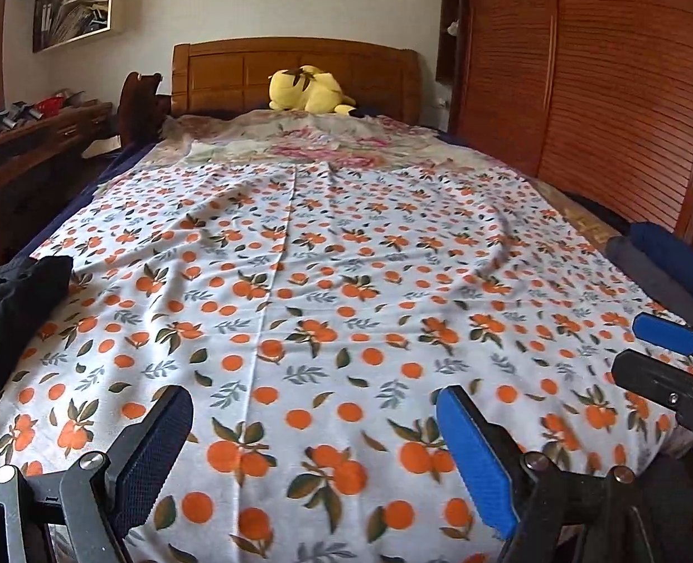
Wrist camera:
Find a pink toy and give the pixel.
Not in this picture
Does the camera see the bed located at x=323, y=557 from a shorter distance than the point at x=470, y=455?
No
Where in the image can you see a yellow plush toy?
x=306, y=90
